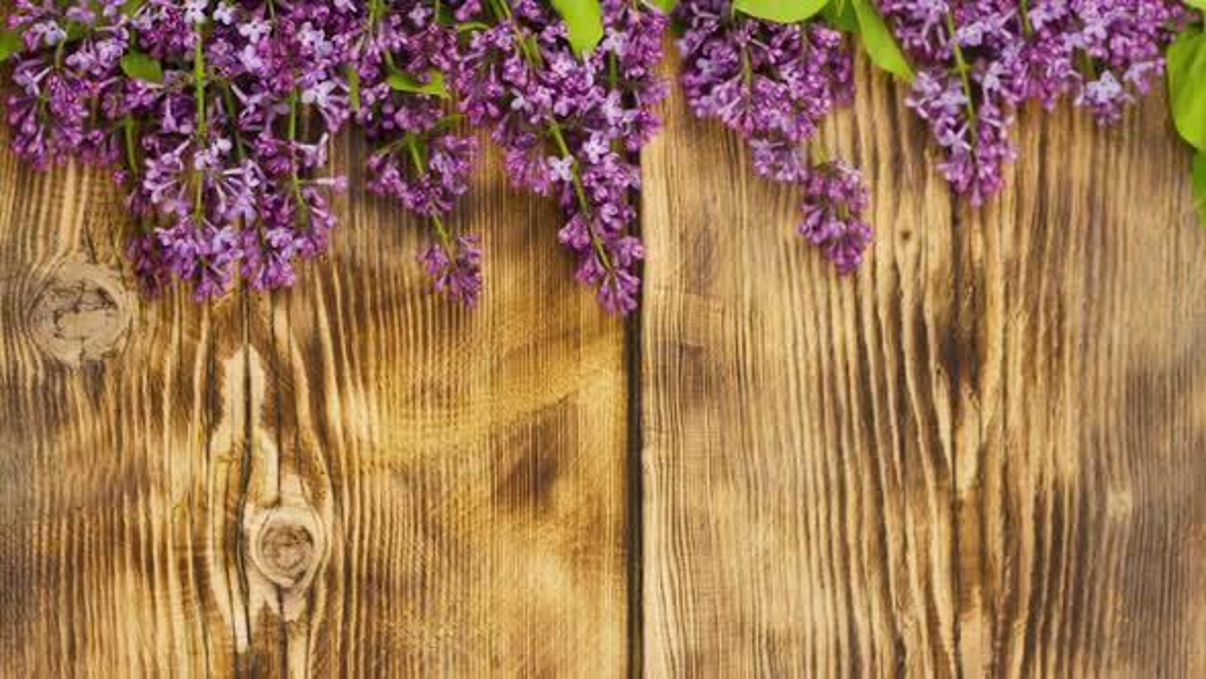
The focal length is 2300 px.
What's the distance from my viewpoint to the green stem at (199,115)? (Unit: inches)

25.3 in

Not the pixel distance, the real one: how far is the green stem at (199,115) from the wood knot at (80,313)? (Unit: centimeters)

7.8 cm

